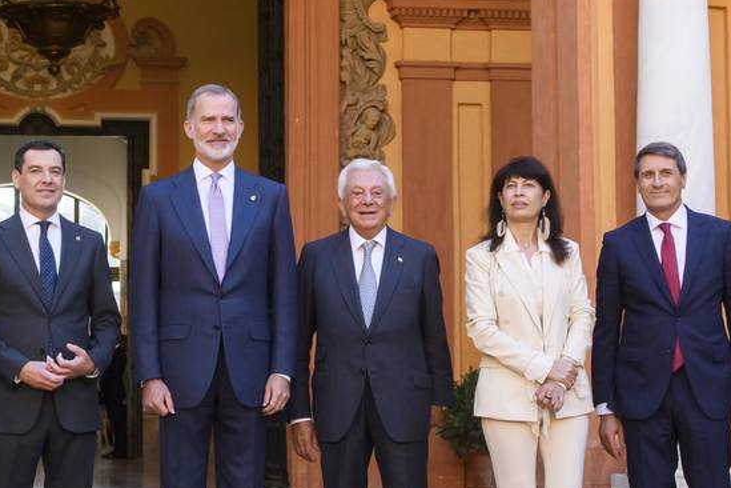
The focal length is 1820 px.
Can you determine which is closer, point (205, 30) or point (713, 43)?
point (713, 43)

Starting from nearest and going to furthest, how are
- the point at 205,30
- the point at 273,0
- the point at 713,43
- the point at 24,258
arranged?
the point at 24,258, the point at 713,43, the point at 273,0, the point at 205,30

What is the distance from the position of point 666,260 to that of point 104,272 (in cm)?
182

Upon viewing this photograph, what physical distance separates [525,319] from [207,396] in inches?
40.0

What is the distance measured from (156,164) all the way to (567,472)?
11370mm

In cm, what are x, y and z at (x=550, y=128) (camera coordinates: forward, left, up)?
(972, -98, 61)

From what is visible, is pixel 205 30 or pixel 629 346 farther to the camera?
pixel 205 30

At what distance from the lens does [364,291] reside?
587 cm

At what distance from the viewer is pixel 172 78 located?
16827mm

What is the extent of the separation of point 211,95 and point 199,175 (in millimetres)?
257

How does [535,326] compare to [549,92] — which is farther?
[549,92]

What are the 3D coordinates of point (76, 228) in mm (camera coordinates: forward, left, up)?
(5707, 910, 48)

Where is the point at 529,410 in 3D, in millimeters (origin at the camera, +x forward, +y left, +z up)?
(5698, -505, -512)

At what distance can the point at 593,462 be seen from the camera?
926 centimetres

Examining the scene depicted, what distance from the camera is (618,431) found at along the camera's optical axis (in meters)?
6.01

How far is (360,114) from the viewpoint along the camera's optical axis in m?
12.7

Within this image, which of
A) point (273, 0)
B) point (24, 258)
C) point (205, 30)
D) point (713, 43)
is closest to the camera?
point (24, 258)

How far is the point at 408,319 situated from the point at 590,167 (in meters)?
3.69

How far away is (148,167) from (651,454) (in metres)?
11.2

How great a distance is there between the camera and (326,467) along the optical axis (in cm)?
587

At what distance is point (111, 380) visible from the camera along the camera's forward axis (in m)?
17.0

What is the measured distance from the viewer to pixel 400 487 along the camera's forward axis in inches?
227

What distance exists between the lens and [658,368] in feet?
19.4
